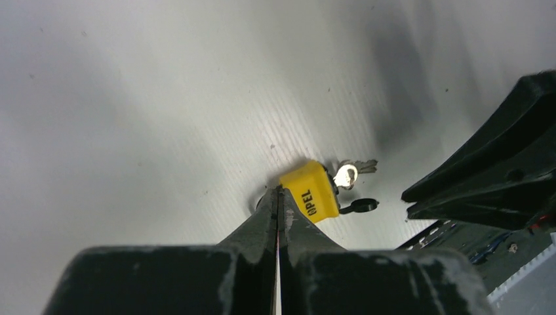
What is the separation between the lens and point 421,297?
0.030 meters

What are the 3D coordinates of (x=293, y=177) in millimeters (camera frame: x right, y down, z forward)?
(9, 15, 224)

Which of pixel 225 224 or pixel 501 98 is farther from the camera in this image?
pixel 501 98

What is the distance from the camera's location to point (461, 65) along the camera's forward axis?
0.928ft

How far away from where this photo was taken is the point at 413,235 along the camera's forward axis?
0.942ft

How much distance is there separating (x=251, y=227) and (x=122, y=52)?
0.578 ft

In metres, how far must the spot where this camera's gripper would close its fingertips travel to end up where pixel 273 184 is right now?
0.091

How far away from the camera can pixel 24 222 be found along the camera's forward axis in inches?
7.59

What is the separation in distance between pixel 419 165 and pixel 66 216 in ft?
0.994

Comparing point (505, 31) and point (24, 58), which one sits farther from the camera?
point (505, 31)

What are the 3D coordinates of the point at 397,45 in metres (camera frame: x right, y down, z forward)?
(0.105, -0.104, 0.259)

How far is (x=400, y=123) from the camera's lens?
26.9cm

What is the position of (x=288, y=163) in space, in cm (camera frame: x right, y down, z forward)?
(0.5, 0.4, 24.2)

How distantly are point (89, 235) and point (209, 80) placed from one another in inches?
5.69

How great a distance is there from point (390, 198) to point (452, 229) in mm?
88

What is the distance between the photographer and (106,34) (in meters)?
0.195

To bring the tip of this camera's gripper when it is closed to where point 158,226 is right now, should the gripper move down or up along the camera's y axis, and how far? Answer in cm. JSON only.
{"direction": "down", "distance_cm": 3.4}

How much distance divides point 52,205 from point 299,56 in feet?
0.706

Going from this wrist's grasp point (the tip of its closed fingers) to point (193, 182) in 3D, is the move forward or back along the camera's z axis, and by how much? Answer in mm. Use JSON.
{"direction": "forward", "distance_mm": 72}

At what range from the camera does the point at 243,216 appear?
235 millimetres

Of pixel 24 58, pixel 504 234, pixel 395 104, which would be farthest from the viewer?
pixel 504 234

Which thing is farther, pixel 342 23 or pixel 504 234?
pixel 504 234

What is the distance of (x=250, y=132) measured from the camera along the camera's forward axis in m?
0.230

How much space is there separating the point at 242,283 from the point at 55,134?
0.706ft

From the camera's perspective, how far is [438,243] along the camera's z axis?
29.7 centimetres

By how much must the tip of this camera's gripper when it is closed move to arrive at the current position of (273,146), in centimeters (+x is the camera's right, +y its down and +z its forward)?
(-0.6, -2.8, 8.7)

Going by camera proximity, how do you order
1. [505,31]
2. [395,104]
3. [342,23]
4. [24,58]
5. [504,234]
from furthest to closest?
[504,234] → [505,31] → [395,104] → [342,23] → [24,58]
